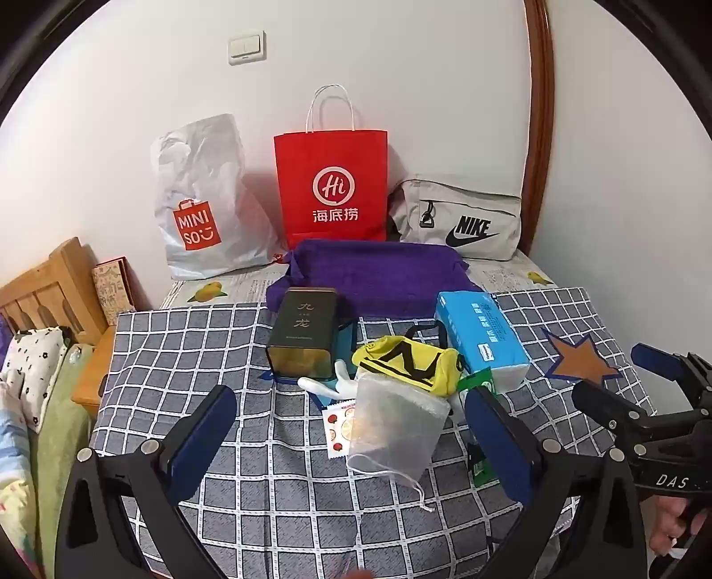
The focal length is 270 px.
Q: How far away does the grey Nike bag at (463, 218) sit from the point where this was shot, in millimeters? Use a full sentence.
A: The estimated depth of the grey Nike bag at (463, 218) from the camera is 561 mm.
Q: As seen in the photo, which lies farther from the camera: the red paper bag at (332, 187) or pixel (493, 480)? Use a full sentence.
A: Between the red paper bag at (332, 187) and pixel (493, 480), the greater distance from the camera belongs to the red paper bag at (332, 187).
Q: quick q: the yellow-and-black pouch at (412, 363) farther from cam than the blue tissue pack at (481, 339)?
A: no
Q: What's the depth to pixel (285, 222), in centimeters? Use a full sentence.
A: Pixel (285, 222) lies at roughly 57.1 cm from the camera.
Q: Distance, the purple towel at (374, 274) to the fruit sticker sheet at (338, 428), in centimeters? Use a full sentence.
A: The fruit sticker sheet at (338, 428) lies at a distance from the purple towel at (374, 274) of about 32.8 cm.
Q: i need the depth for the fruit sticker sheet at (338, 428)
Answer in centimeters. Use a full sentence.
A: Seen from the camera, the fruit sticker sheet at (338, 428) lies at a depth of 27.8 cm.
